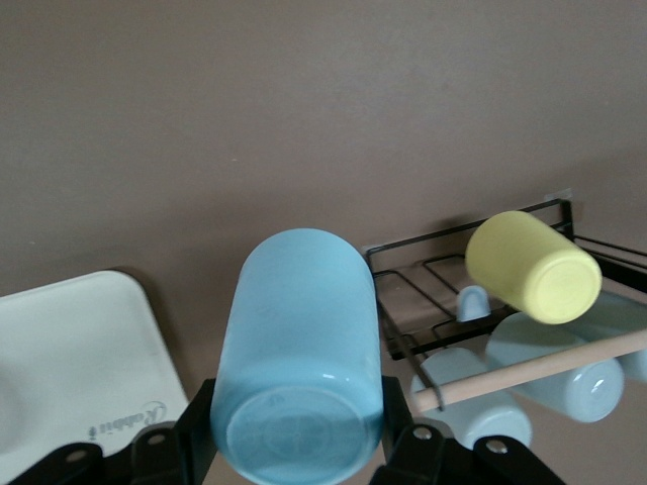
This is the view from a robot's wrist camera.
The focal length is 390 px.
> More than 300 mm between the camera and pixel <417, 313>? (yes/no)
Yes
> Do you have the light blue cup in sight? (yes/no)
Yes
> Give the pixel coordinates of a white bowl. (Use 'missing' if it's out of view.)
missing
